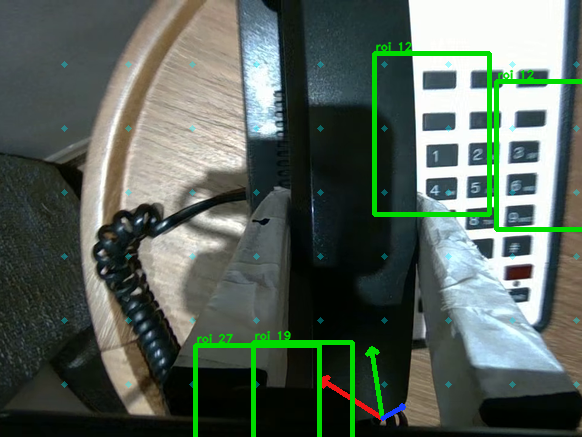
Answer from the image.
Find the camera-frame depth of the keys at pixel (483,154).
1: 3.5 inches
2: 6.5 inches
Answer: 2
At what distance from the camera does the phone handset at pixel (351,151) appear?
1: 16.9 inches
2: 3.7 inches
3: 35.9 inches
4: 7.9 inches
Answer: 2
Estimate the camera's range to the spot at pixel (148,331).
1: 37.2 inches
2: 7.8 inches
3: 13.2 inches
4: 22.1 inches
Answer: 2
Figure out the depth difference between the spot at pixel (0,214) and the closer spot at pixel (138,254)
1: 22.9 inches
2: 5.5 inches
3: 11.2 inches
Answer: 3
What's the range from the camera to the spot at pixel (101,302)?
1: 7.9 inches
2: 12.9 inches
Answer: 1
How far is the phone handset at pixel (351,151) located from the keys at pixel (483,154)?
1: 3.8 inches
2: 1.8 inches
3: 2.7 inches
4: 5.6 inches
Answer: 1
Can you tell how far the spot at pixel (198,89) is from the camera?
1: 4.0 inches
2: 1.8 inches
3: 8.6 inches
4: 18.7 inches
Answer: 3
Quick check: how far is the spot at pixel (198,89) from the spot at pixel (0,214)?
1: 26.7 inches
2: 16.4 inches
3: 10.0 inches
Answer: 2
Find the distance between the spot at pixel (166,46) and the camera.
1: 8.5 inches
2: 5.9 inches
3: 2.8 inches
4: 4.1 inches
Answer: 1
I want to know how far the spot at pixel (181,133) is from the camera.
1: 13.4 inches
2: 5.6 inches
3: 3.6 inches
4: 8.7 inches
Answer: 4
